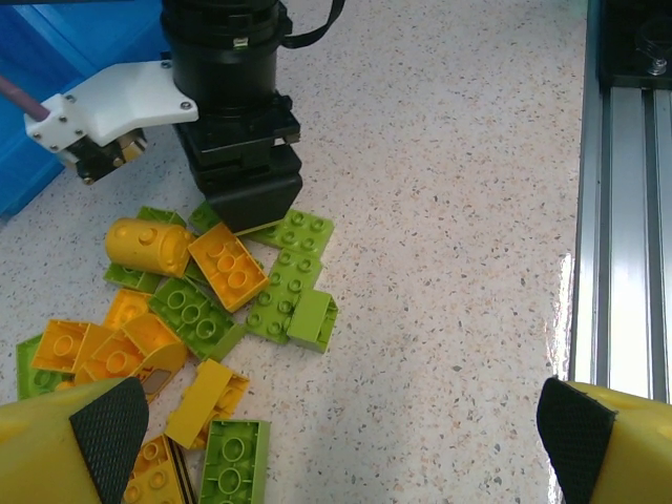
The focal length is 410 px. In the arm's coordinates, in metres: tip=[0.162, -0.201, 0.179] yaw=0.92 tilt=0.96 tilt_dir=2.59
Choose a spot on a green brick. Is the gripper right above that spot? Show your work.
Green brick: pixel (236, 452)
Where the gripper would land: (384, 439)
Gap right in the picture: about -0.085 m
Gap up in the picture: about -0.008 m
Picture right, in the arm's axes = (cos(yaw), sin(yaw)) = (cos(0.92), sin(0.92)) = (0.606, 0.796)
Picture up, in the arm's axes = (-sin(yaw), cos(yaw)) = (-0.796, 0.606)
Move = gap right * picture right + gap up * picture up = -0.085 * (0.606, 0.796) + (-0.008) * (-0.796, 0.606) = (-0.045, -0.073) m
Target = tip + move = (0.162, -0.201) + (-0.045, -0.073) = (0.117, -0.274) m
Length of the move = sqrt((-0.045)^2 + (-0.073)^2) = 0.086 m
Lined up (within 0.02 m)? 0.086 >= 0.02, so no
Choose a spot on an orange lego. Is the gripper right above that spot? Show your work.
Orange lego: pixel (236, 278)
Where the gripper would land: (384, 439)
Gap right in the picture: about -0.089 m
Gap up in the picture: about 0.093 m
Picture right, in the arm's axes = (cos(yaw), sin(yaw)) = (cos(0.92), sin(0.92)) = (0.606, 0.796)
Picture up, in the arm's axes = (-sin(yaw), cos(yaw)) = (-0.796, 0.606)
Move = gap right * picture right + gap up * picture up = -0.089 * (0.606, 0.796) + 0.093 * (-0.796, 0.606) = (-0.128, -0.014) m
Target = tip + move = (0.162, -0.201) + (-0.128, -0.014) = (0.034, -0.215) m
Length of the move = sqrt((-0.128)^2 + (-0.014)^2) = 0.129 m
Lined up (within 0.02 m)? 0.129 >= 0.02, so no
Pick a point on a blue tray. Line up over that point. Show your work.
Blue tray: pixel (55, 46)
Where the gripper would land: (384, 439)
Gap right in the picture: about -0.247 m
Gap up in the picture: about 0.283 m
Picture right, in the arm's axes = (cos(yaw), sin(yaw)) = (cos(0.92), sin(0.92)) = (0.606, 0.796)
Picture up, in the arm's axes = (-sin(yaw), cos(yaw)) = (-0.796, 0.606)
Move = gap right * picture right + gap up * picture up = -0.247 * (0.606, 0.796) + 0.283 * (-0.796, 0.606) = (-0.375, -0.025) m
Target = tip + move = (0.162, -0.201) + (-0.375, -0.025) = (-0.213, -0.226) m
Length of the move = sqrt((-0.375)^2 + (-0.025)^2) = 0.376 m
Already lined up (within 0.02 m)? 0.376 >= 0.02, so no
